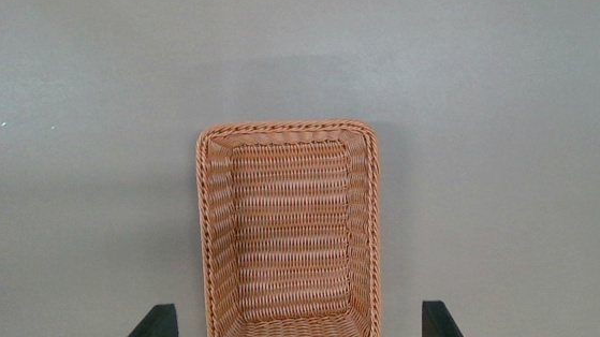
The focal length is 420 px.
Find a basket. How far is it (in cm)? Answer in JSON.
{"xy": [288, 189], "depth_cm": 61.7}
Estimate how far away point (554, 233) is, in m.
0.640
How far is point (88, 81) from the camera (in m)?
0.591
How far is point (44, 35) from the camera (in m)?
0.582
